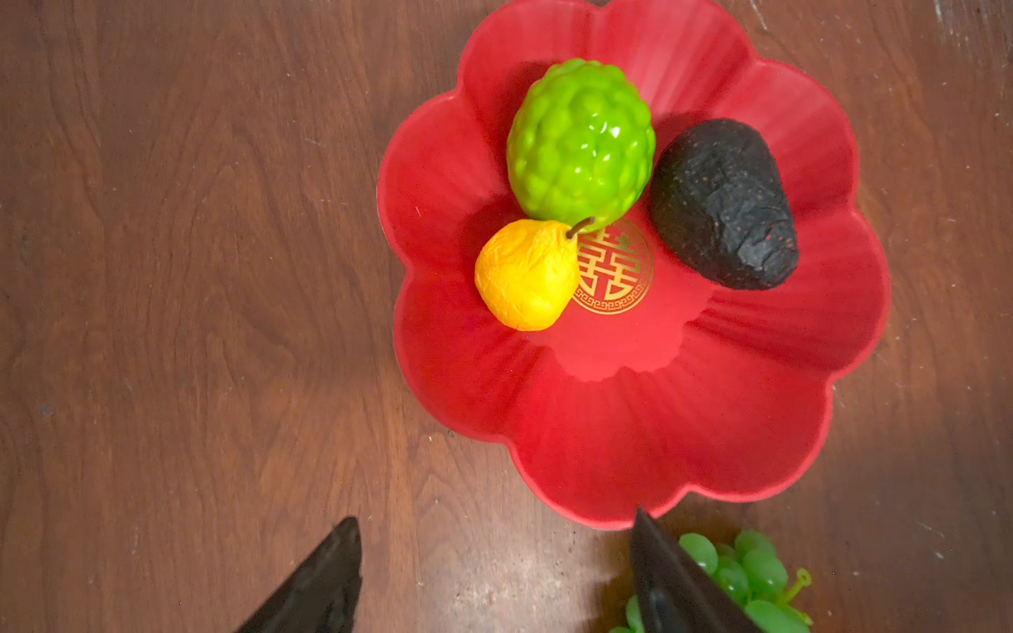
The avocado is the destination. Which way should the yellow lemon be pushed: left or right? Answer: Right.
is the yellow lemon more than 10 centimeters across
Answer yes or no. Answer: No.
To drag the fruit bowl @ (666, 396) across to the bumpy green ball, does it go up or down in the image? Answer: Up.
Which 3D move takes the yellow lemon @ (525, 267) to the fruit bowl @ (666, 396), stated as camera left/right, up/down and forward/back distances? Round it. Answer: 8 centimeters to the right, then 6 centimeters down, then 4 centimeters forward.
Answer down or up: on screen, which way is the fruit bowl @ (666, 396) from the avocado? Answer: Down.
